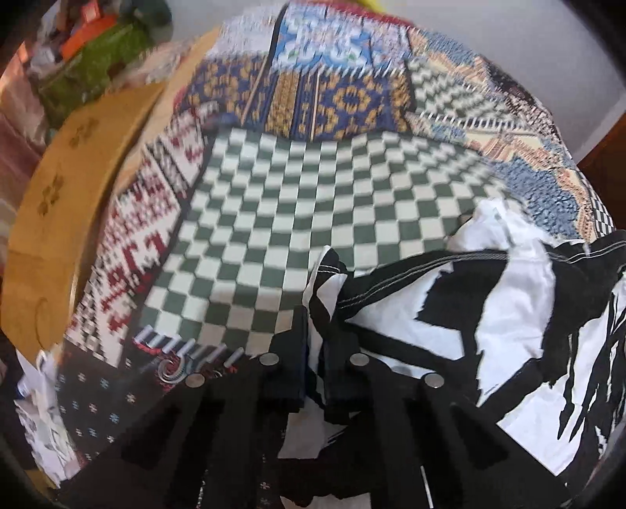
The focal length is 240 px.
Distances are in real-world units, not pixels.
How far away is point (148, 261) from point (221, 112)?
15.8 centimetres

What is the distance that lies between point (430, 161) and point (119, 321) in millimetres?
261

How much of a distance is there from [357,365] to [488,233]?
0.345 feet

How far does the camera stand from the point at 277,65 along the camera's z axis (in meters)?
0.235

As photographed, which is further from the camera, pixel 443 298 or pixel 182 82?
pixel 182 82

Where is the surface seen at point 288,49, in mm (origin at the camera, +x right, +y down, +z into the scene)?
(-33, -271, 235)

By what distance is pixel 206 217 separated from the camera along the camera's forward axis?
0.174 metres

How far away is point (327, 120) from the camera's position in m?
0.227

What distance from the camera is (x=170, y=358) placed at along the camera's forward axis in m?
0.110

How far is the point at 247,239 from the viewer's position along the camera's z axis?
167 millimetres

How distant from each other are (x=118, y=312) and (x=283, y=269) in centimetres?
12.0

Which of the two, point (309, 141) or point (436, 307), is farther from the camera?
point (309, 141)

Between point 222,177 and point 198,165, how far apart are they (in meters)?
0.029

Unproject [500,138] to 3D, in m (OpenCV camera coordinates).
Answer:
(0.222, -0.136, 0.196)

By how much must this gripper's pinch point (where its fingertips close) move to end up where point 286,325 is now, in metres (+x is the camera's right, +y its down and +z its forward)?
(-0.015, 0.006, 0.000)

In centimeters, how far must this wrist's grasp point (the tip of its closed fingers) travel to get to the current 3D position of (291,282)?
2.9

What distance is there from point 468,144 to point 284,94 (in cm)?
20.8

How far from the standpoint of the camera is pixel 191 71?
8.84 inches

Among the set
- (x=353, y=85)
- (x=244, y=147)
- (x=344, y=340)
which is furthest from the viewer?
(x=353, y=85)

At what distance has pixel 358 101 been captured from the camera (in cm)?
23.1

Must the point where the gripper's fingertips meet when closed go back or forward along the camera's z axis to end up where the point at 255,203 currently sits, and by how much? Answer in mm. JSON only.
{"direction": "forward", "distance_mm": 54}

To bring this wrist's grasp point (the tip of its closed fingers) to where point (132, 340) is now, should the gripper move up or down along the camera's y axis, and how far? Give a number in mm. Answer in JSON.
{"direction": "down", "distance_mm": 19}

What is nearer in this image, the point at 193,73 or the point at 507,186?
the point at 507,186

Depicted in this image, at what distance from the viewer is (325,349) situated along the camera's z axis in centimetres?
8.7

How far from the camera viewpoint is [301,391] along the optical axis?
66 mm

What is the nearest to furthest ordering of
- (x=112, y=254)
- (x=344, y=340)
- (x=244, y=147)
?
(x=344, y=340), (x=112, y=254), (x=244, y=147)

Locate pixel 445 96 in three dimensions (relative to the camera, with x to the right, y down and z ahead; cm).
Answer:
(16.5, -19.7, 22.2)
